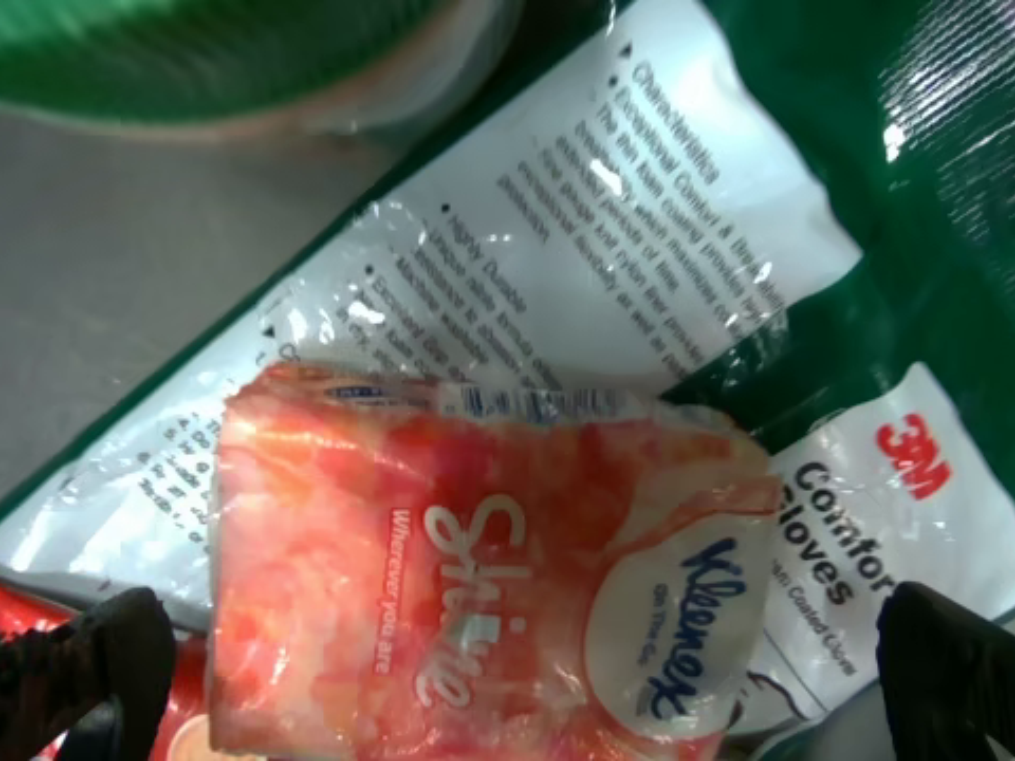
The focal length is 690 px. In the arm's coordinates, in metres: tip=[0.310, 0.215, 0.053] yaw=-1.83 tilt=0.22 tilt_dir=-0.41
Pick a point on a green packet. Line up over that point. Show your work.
Green packet: at (777, 220)
Spot straight below the gripper: (522, 624)
Error right in the image ~ 0.038 m
Error up in the image ~ 0.055 m
Image right, in the arm's axes = (cos(yaw), sin(yaw)) = (cos(-1.83), sin(-1.83)) = (-0.256, -0.967)
Image up, in the arm's axes = (-sin(yaw), cos(yaw)) = (0.967, -0.256)
Move = error right * image right + error up * image up = 0.038 * (-0.256, -0.967) + 0.055 * (0.967, -0.256) = (0.043, -0.051) m
New position = tip + move = (0.310, 0.215) + (0.043, -0.051) = (0.353, 0.164) m
Length of the move = sqrt(0.043**2 + (-0.051)**2) = 0.067 m
Lined up to begin with (within 0.02 m)? 0.067 >= 0.02, so no
